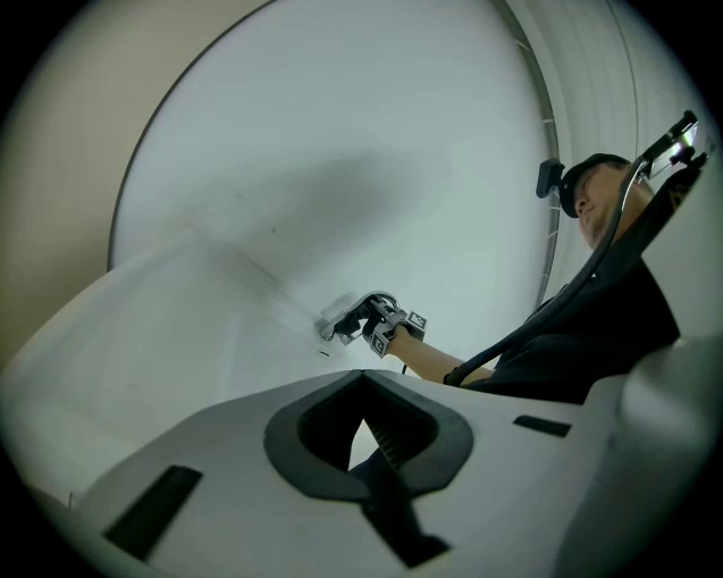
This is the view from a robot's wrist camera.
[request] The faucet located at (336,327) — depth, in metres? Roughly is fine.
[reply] 0.55m
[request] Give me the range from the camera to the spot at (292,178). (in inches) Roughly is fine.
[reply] 15in
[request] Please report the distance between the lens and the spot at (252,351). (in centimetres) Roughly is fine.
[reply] 39cm
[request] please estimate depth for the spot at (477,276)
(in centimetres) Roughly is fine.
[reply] 88cm
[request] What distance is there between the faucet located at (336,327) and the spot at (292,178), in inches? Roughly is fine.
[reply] 18in
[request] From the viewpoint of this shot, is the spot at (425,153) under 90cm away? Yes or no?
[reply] yes
